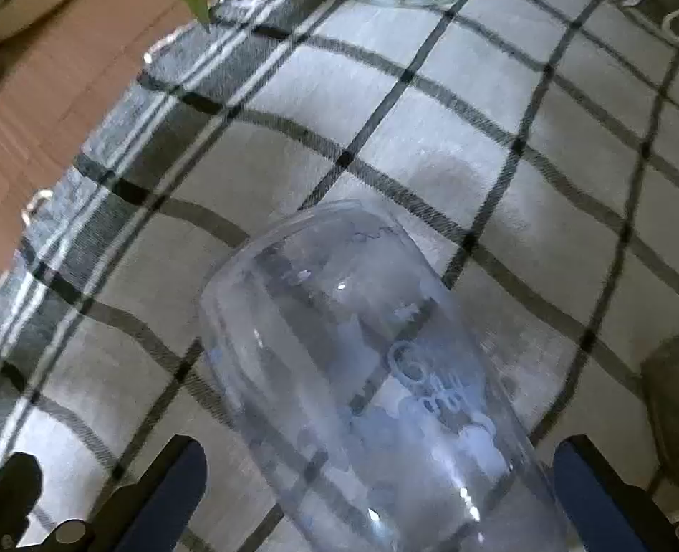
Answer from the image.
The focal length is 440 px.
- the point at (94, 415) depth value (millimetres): 162
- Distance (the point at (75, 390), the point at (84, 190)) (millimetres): 97
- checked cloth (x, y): (551, 138)
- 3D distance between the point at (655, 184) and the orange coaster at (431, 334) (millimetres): orange coaster not found
